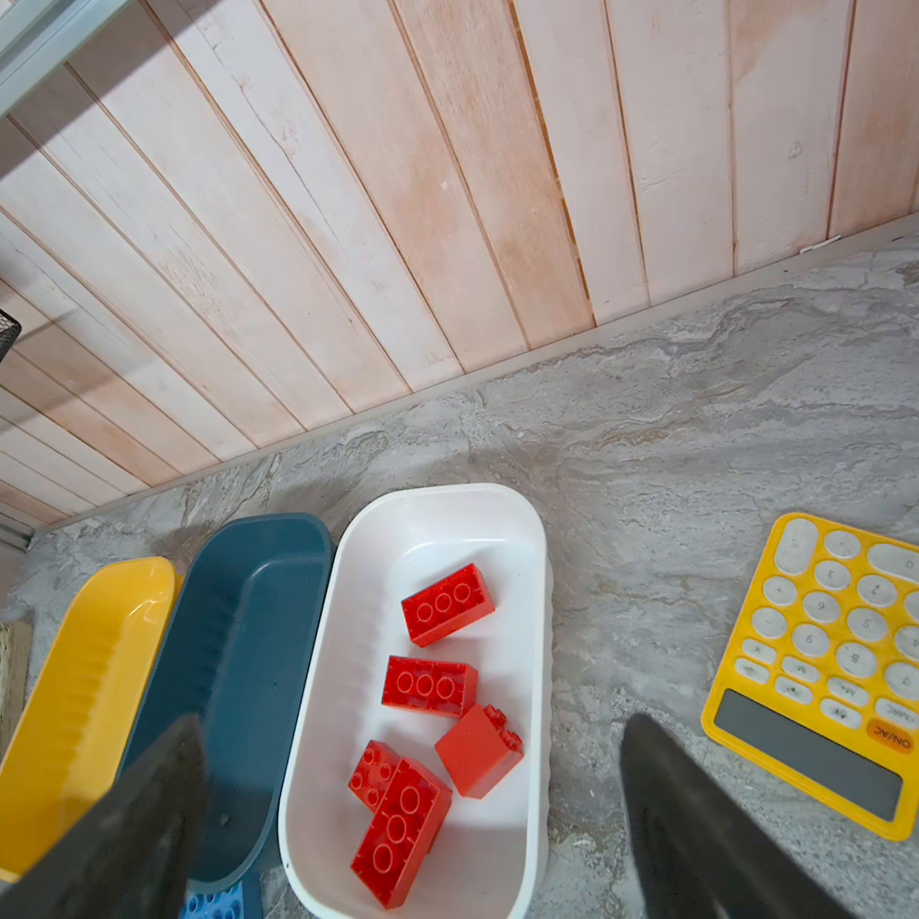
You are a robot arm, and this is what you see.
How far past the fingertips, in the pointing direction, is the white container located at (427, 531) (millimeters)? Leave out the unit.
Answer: 287
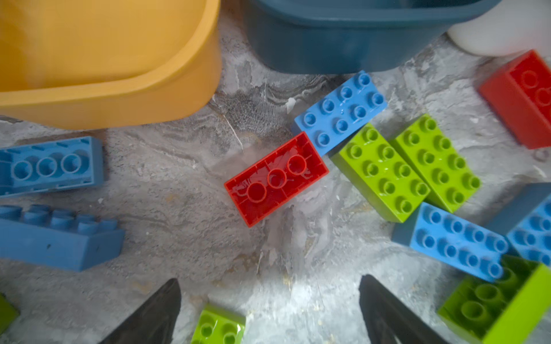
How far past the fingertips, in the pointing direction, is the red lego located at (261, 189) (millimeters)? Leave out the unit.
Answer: 51
